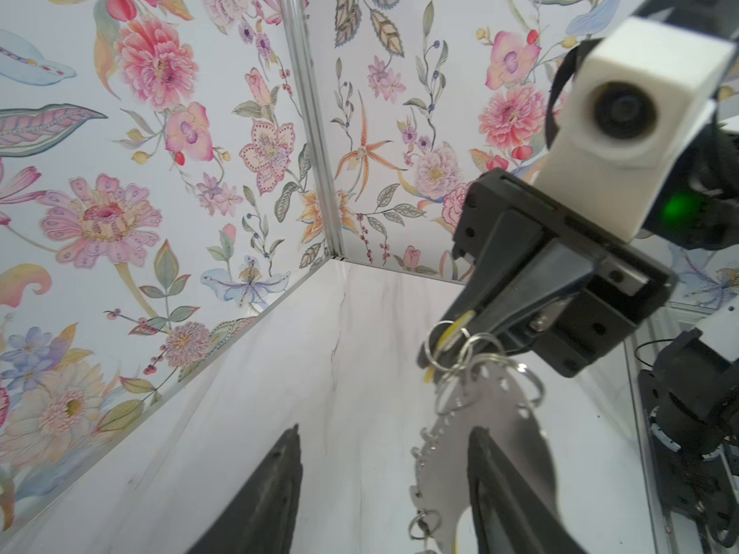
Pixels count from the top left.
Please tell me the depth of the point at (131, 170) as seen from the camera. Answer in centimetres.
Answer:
52.5cm
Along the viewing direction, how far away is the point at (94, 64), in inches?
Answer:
18.2in
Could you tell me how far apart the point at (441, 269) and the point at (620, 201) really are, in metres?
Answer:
0.727m
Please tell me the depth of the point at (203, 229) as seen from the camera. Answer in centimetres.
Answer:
64.8cm
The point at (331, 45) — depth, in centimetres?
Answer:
70.2cm
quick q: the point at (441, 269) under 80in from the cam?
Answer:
yes
